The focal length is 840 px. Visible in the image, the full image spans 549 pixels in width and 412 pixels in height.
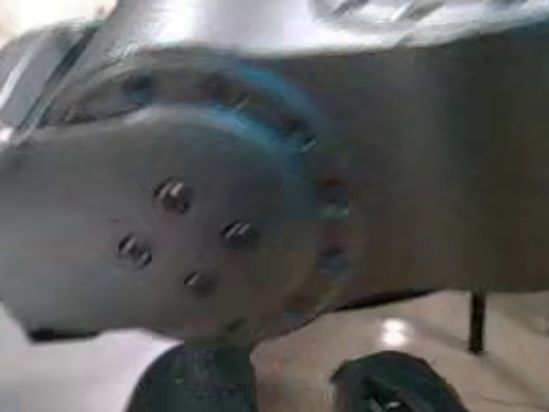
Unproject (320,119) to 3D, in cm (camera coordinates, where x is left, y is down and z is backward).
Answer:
(-0.6, -1.1, -11.4)

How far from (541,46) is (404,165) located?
0.023 meters

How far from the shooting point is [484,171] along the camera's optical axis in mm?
113

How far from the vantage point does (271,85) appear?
0.371ft

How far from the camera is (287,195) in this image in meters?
0.116

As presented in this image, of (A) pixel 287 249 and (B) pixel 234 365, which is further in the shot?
(A) pixel 287 249

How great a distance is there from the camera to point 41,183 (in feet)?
0.406

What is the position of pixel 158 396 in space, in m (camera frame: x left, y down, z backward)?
(0.012, 0.020, -0.084)

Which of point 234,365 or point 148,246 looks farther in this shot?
point 148,246

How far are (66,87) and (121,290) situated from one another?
0.106 feet

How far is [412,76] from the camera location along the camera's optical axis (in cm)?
10.8

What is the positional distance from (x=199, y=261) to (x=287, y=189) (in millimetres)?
19

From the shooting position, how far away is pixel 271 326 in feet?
0.429

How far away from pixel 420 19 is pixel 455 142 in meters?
0.016

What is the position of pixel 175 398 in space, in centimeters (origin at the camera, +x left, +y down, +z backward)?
(1.0, 1.9, -8.1)

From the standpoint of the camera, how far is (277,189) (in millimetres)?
116

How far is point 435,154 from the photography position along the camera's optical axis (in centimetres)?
11.3

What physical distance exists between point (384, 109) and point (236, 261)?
0.031 meters

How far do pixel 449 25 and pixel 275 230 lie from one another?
1.41 inches

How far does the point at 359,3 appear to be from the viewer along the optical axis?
118 millimetres
